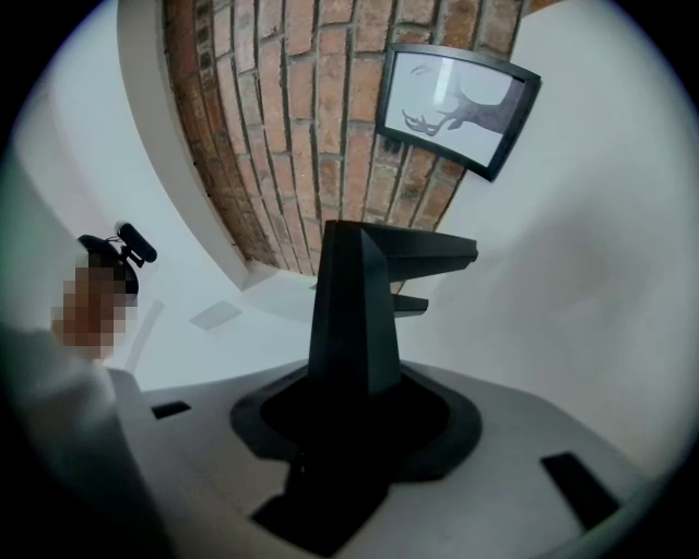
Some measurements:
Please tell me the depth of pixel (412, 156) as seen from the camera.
Roughly 25.1 centimetres from the viewpoint.
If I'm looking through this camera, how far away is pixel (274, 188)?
37.1 centimetres from the camera.
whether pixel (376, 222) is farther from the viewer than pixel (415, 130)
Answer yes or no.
Yes
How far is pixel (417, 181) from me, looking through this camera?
I'd say 28.8 centimetres.
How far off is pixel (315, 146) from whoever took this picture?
Depth: 27.4 centimetres.
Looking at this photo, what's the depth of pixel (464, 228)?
About 24.5 centimetres.
